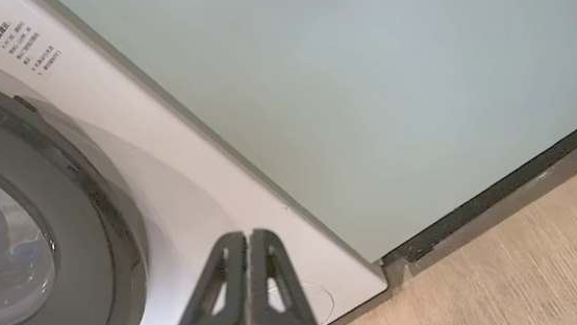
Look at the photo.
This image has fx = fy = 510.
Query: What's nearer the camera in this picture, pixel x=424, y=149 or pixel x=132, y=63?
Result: pixel x=132, y=63
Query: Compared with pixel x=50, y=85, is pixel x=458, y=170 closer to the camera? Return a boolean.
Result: False
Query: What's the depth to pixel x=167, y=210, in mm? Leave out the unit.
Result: 491
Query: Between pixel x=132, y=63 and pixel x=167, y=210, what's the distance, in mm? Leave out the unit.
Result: 156
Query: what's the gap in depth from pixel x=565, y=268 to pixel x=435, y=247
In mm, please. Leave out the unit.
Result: 118
